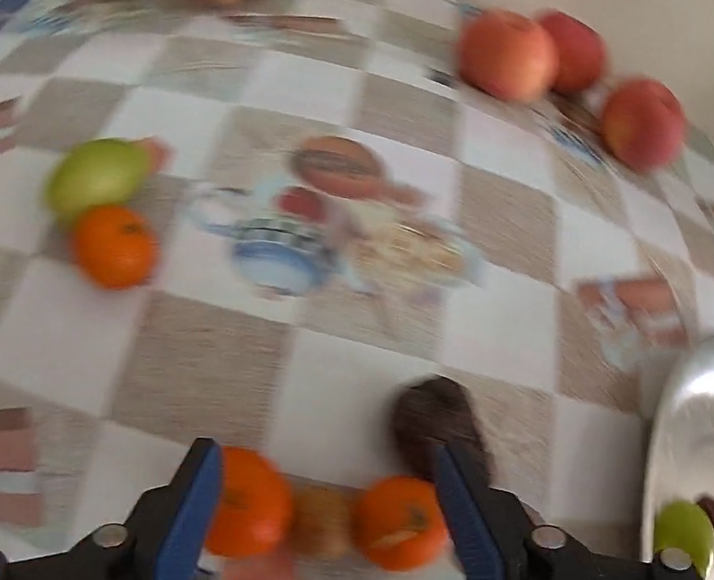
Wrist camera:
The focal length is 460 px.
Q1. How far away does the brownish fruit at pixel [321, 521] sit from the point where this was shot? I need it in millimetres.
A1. 137mm.

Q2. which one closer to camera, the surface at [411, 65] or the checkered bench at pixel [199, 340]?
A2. The checkered bench at pixel [199, 340].

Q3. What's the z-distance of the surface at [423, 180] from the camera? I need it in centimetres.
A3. 24.0cm.

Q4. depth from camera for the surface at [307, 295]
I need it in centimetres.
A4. 19.7cm.

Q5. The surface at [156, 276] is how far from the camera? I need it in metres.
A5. 0.185m.

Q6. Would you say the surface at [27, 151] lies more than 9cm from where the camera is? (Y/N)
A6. Y.

